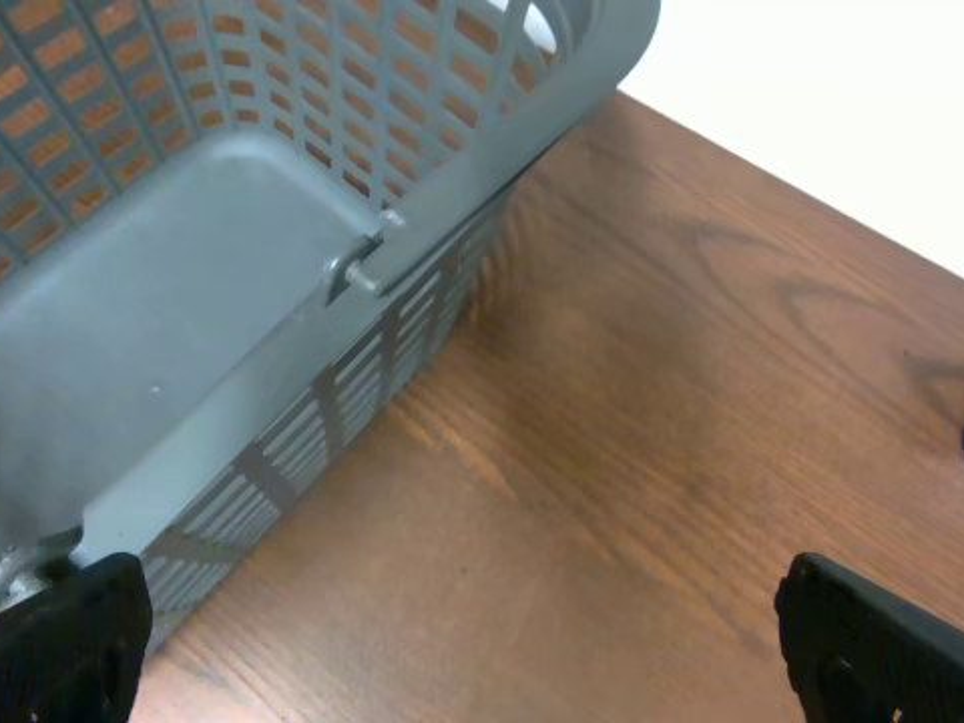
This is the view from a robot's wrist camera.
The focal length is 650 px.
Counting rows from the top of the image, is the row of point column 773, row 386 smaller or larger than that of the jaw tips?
Smaller.
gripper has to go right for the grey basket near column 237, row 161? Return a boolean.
false
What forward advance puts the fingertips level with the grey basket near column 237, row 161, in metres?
0.415 metres forward.
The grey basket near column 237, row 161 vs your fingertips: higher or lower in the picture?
Higher.
